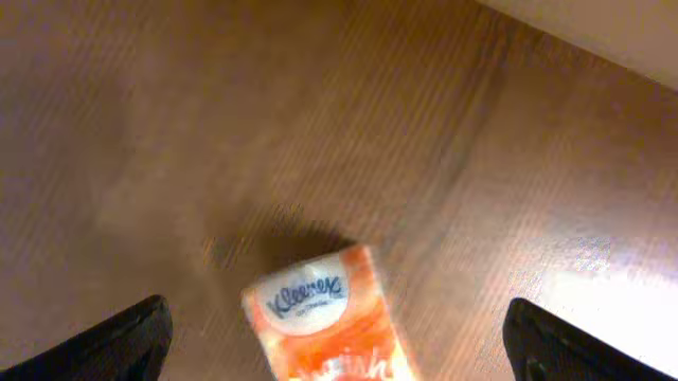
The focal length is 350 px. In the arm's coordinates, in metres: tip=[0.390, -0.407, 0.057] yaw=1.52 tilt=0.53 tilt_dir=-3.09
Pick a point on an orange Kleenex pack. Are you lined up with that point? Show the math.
Orange Kleenex pack: at (323, 316)
Where the gripper would land: (343, 279)
Gap right in the image ≈ -0.009 m
Gap up in the image ≈ -0.016 m
Image right, in the arm's axes = (cos(yaw), sin(yaw)) = (cos(1.52), sin(1.52)) = (0.051, 0.999)
Image up, in the arm's axes = (-sin(yaw), cos(yaw)) = (-0.999, 0.051)
Move = gap right × image right + gap up × image up = -0.009 × (0.051, 0.999) + (-0.016) × (-0.999, 0.051) = (0.016, -0.010) m
Goal = tip + move = (0.390, -0.407) + (0.016, -0.010) = (0.406, -0.417) m
Length of the move = √(0.016² + (-0.010)²) = 0.019 m
Lined up (within 0.02 m)? 0.019 < 0.02, so yes
